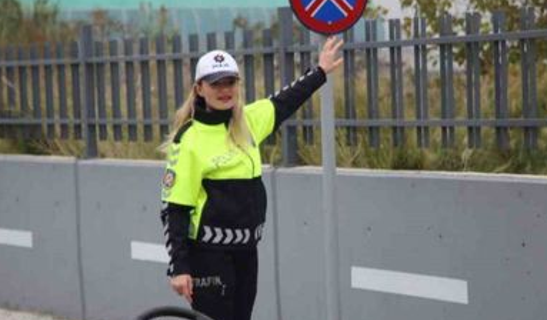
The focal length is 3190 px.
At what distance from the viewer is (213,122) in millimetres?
14770

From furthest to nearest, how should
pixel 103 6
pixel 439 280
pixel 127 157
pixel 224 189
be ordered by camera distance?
pixel 103 6 > pixel 127 157 > pixel 439 280 > pixel 224 189

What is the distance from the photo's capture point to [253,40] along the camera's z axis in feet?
72.2

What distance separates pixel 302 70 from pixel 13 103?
23.3 ft

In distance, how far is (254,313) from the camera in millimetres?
21288

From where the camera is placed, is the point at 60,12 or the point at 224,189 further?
the point at 60,12

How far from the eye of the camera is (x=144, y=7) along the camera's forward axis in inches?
1395

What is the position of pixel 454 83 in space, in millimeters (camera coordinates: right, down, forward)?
(1212, -511, 21297)

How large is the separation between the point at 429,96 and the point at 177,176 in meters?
5.48

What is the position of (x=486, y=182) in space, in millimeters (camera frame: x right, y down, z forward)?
(1175, 122, 17596)

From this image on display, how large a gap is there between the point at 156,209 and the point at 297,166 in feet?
7.14

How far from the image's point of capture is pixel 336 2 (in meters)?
16.8

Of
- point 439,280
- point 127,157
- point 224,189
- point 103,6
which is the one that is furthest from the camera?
point 103,6

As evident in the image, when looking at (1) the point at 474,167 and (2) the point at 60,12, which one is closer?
(1) the point at 474,167

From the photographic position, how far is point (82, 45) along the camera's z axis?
25.5 metres

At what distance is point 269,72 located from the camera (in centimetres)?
2170

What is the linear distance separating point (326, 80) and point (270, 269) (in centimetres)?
502

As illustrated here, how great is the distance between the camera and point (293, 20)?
21497 mm

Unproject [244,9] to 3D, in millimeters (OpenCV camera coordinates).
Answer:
(-296, -1559, 33002)

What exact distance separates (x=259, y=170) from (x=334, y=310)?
1.87 metres

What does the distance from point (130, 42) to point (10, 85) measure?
11.3 feet

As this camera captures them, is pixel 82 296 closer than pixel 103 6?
Yes

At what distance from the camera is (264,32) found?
21.8m
